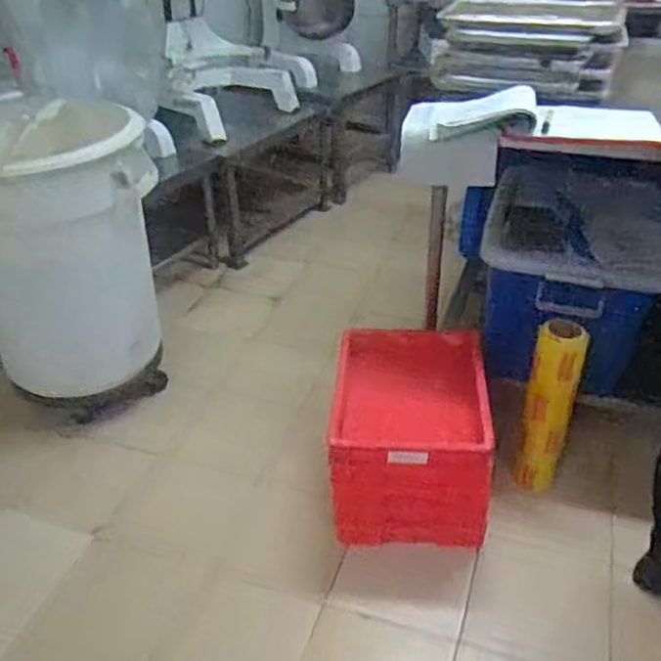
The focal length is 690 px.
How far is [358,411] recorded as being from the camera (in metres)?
1.680

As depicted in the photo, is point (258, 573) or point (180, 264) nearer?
point (258, 573)

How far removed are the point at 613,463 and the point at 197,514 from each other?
1049 millimetres

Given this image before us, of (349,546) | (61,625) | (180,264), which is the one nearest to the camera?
(61,625)

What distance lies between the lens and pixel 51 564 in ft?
5.193

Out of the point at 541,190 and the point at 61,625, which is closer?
the point at 61,625

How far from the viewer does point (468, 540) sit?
62.73 inches

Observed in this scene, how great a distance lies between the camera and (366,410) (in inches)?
66.25

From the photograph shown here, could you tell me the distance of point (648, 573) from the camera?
1.545 metres

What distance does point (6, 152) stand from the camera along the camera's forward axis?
1.615m

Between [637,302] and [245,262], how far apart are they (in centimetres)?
169.2

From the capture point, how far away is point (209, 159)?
2.708 meters

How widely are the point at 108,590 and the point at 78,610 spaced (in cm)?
7.3

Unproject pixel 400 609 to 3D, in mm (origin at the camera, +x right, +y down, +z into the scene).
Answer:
(158, 631, 1551)

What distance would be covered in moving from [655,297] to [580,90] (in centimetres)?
55.4

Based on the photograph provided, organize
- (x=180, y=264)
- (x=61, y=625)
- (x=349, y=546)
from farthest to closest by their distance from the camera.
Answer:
1. (x=180, y=264)
2. (x=349, y=546)
3. (x=61, y=625)

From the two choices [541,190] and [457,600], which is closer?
[457,600]

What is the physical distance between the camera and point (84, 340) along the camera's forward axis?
1.947 m

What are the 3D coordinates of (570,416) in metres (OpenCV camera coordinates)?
(0.581, 0.207, 1.662)

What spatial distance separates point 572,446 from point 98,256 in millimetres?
1311

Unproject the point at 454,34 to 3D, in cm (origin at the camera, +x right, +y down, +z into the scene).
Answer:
(34.1, -81.6, 189.5)

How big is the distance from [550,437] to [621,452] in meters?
0.172

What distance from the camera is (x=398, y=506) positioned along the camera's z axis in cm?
159.2
